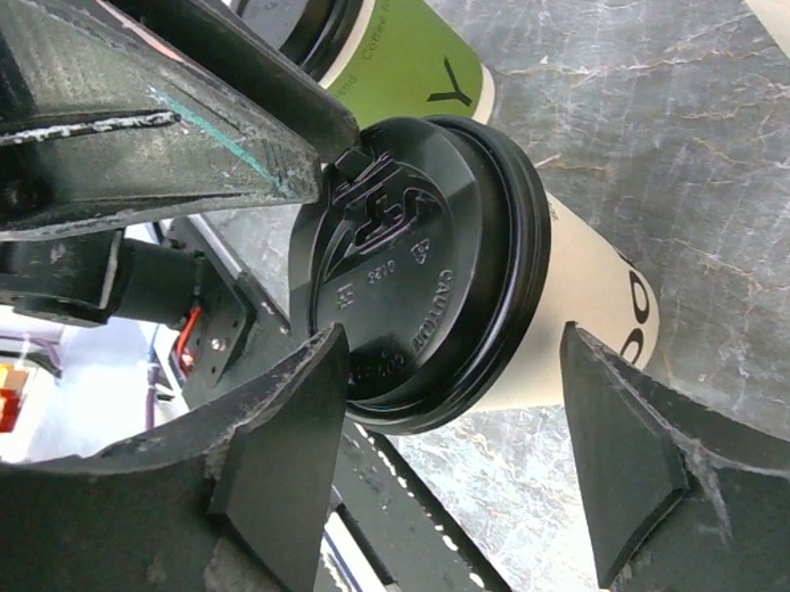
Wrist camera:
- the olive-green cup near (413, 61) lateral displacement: left by 0.8 in
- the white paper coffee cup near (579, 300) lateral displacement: right by 1.3 in
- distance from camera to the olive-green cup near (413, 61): 10.2 in
